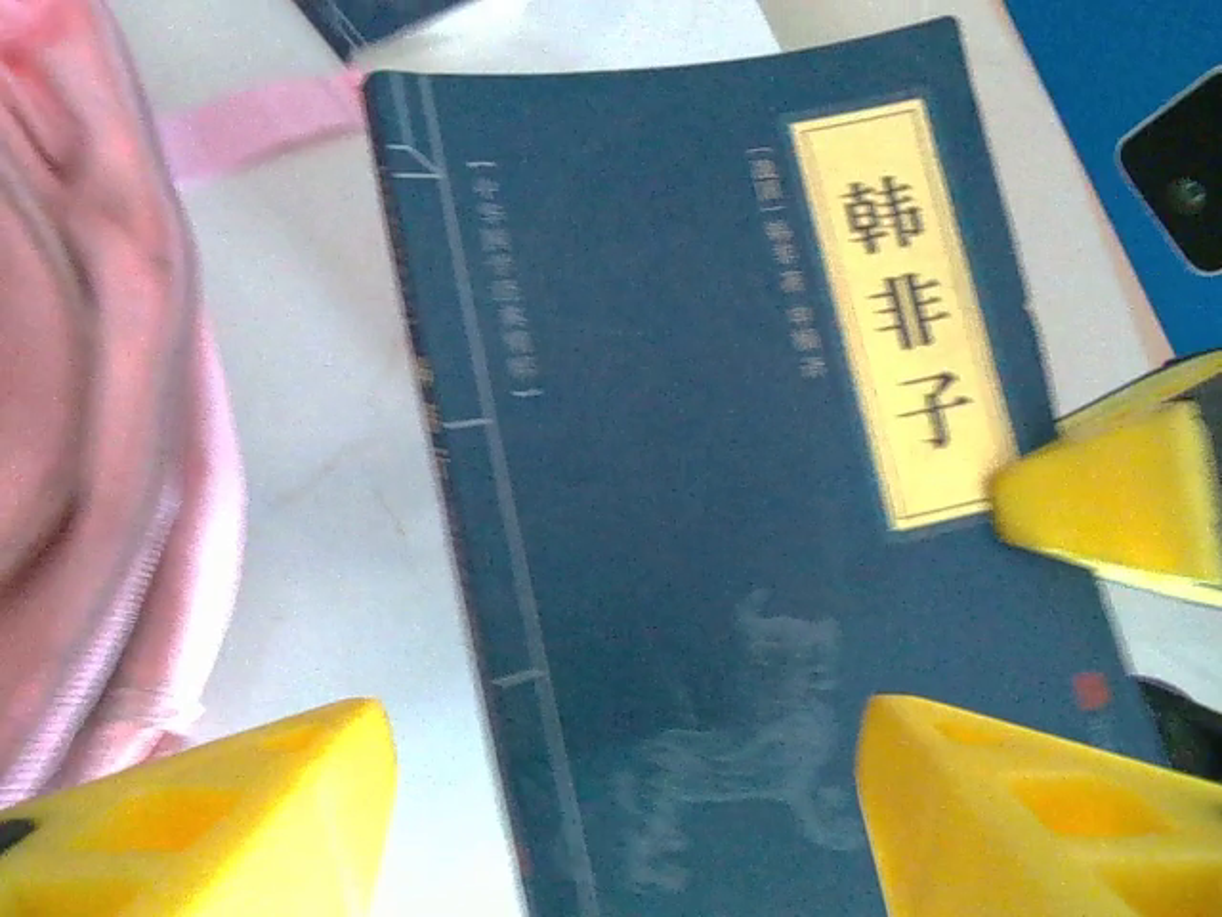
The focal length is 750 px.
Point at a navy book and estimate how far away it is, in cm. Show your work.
Position in the image: (732, 373)
Opposite edges: (452, 531), (1048, 407)
Size in pixels = sqrt((1048 - 452)^2 + (531 - 407)^2) = 609 px
Actual size: about 12.8 cm
Depth = focal length * actual size / size in pixels = 750 * 12.8 / 609 = 15.8 cm
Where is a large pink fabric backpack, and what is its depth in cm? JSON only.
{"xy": [121, 488], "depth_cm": 17.6}
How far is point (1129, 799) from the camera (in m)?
0.068
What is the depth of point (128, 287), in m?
0.195
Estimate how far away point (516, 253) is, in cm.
15.0
